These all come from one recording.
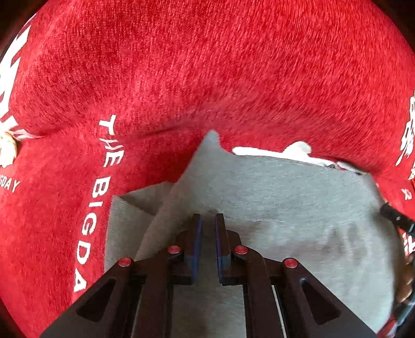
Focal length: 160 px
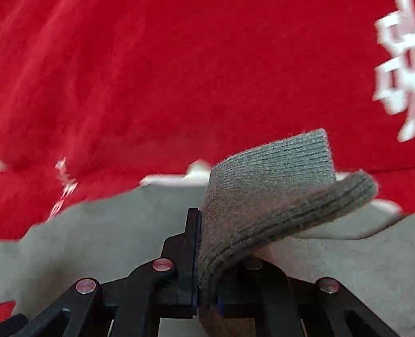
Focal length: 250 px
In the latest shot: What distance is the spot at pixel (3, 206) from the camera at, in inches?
14.7

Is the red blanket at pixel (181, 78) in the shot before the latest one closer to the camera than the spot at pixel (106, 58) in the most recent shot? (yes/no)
yes

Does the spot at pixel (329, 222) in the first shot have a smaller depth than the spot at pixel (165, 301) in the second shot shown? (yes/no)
no

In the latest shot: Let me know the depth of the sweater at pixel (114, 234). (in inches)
11.3

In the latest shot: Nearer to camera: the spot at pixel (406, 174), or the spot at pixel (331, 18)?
spot at pixel (331, 18)

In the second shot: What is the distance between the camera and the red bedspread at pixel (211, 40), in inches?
10.0

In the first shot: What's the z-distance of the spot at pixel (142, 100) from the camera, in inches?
5.1

